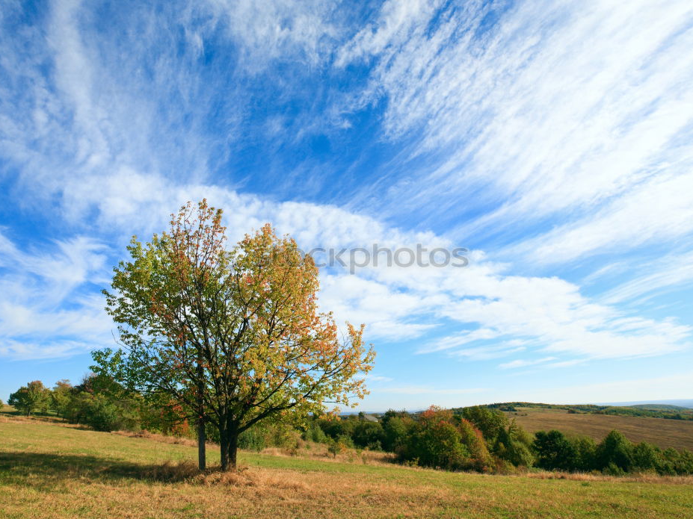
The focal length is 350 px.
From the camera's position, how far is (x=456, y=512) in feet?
45.2

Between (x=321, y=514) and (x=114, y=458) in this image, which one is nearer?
(x=321, y=514)

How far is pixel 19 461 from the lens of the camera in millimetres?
17562

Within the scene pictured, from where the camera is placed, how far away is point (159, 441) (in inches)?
1693

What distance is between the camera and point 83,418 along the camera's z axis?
65.5 meters

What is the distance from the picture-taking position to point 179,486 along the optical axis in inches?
604

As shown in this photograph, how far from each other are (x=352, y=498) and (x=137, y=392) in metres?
11.7

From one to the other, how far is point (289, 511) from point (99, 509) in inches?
253

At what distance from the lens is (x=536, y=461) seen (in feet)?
202

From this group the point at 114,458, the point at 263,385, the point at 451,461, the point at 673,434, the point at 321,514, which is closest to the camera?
the point at 321,514

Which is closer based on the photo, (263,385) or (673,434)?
(263,385)

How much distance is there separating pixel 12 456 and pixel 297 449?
36.2m

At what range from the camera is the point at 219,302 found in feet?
60.2

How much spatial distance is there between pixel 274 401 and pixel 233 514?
5.65 meters

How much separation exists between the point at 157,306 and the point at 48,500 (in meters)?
8.28

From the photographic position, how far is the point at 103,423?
5369cm

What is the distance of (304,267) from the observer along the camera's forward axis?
19370 mm

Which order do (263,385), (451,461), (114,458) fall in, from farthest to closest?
(451,461)
(114,458)
(263,385)

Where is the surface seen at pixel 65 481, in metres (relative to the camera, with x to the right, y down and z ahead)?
(-11.84, 9.40, 14.53)

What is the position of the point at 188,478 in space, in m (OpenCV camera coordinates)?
(-7.68, 10.65, 16.78)

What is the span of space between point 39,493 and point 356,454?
42095 millimetres

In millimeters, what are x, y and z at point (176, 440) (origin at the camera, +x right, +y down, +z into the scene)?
(-22146, 23725, 45191)

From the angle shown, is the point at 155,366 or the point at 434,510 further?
the point at 155,366
